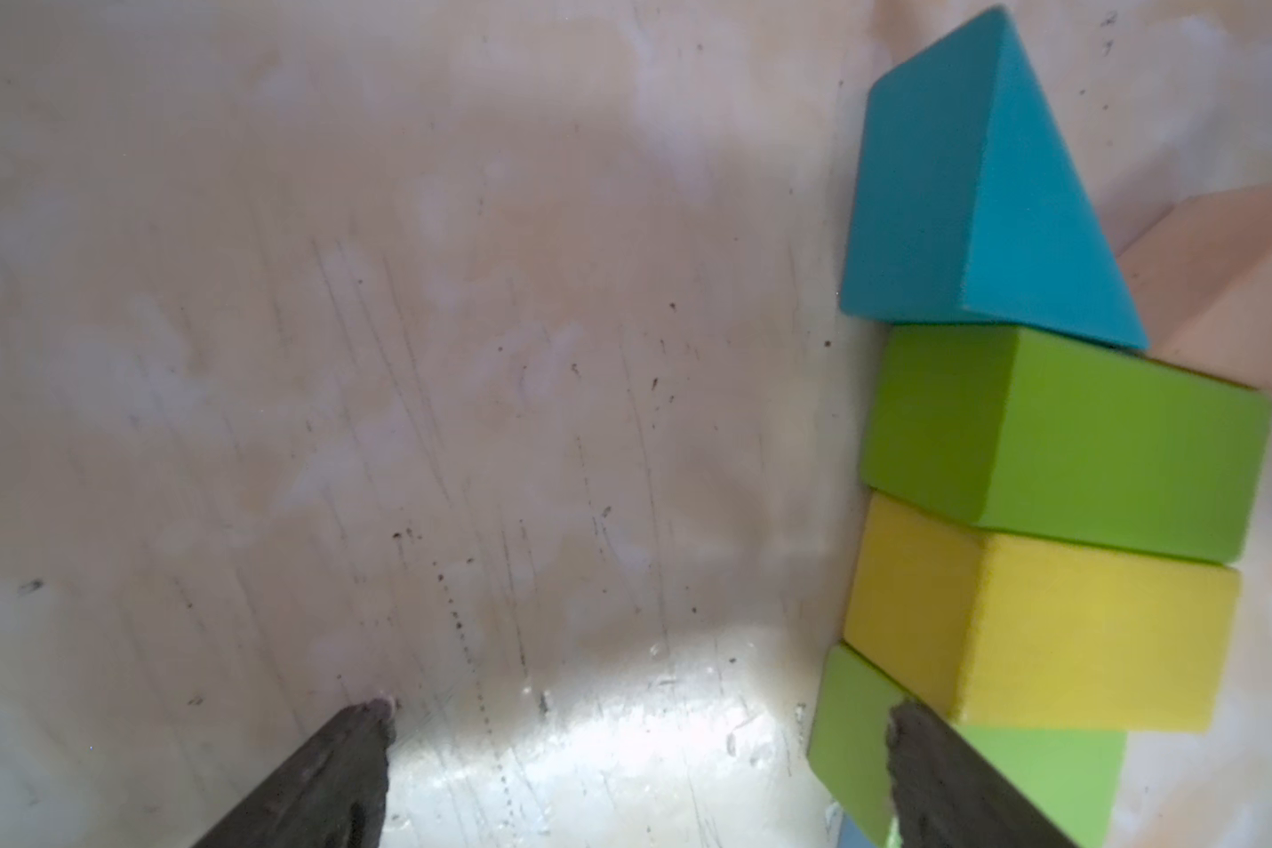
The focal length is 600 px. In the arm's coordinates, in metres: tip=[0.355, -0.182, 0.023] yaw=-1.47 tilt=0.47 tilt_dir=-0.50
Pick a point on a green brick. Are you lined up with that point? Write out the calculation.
Green brick: at (1060, 771)
Going straight down, the gripper lands at: (605, 700)
Error right in the picture: about 0.076 m
Error up in the picture: about -0.011 m
Picture right, in the arm's axes = (cos(yaw), sin(yaw)) = (cos(-1.47), sin(-1.47)) = (0.101, -0.995)
Picture up, in the arm's axes = (-sin(yaw), cos(yaw)) = (0.995, 0.101)
Move = error right * picture right + error up * picture up = 0.076 * (0.101, -0.995) + (-0.011) * (0.995, 0.101) = (-0.003, -0.077) m
Target = tip + move = (0.355, -0.182) + (-0.003, -0.077) = (0.352, -0.259) m
Length of the move = sqrt((-0.003)^2 + (-0.077)^2) = 0.077 m
Lined up (within 0.02 m)? 0.077 >= 0.02, so no
